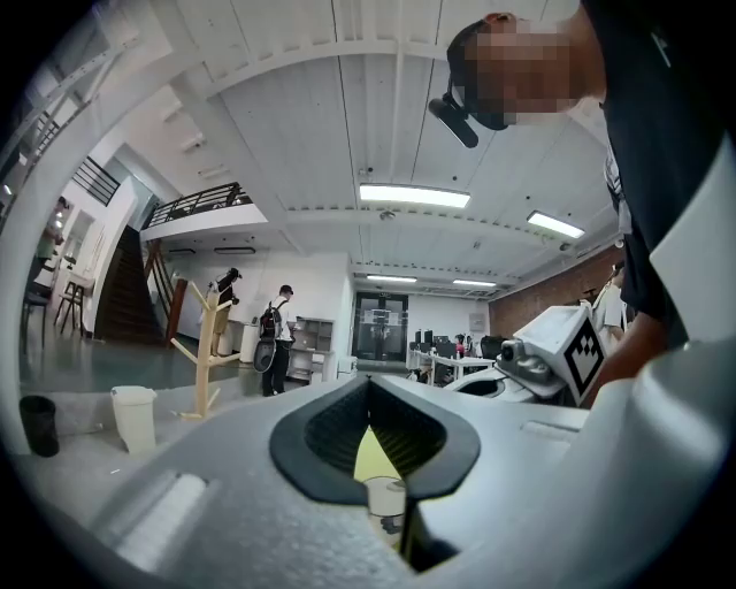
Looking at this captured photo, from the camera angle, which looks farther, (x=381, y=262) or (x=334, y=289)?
(x=381, y=262)

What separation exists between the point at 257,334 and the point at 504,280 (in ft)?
21.882

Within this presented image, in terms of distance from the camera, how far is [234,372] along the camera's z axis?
85.83 inches

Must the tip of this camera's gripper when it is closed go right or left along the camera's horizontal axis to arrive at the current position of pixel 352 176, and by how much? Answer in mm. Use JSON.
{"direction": "left", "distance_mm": 213}

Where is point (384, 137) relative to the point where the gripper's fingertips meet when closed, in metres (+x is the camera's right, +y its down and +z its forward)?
(0.171, -1.715, 1.379)

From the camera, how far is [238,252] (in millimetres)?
3593

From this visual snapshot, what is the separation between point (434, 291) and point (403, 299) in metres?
1.057

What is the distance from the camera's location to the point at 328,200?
2.504 metres

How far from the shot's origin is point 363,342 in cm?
534.8

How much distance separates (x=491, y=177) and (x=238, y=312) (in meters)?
5.443

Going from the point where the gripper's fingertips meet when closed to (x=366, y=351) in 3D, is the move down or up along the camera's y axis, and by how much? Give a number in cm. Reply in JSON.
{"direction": "down", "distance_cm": 180.3}

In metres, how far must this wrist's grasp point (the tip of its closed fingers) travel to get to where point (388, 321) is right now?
5.510

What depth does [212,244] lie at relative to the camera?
12.401ft

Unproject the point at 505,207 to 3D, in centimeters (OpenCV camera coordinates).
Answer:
(214.6, -132.7, 213.5)

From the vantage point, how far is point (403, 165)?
5.895 feet

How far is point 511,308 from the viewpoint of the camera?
15.556ft

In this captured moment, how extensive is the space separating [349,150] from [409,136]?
0.701 metres

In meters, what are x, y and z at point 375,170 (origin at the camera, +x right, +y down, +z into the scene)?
(0.095, -1.541, 1.933)

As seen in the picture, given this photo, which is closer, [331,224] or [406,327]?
[331,224]

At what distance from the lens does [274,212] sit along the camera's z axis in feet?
8.296

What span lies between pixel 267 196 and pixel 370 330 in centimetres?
449.3

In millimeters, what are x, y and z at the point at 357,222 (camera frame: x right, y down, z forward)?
(-179, -1151, 2735)

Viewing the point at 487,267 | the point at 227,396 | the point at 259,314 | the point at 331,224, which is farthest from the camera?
the point at 487,267

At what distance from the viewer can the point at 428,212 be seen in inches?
101.30

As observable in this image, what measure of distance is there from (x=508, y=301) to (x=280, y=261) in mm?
6994

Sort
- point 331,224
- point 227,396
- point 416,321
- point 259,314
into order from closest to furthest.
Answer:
point 227,396
point 331,224
point 259,314
point 416,321

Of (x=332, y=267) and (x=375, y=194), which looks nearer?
(x=375, y=194)
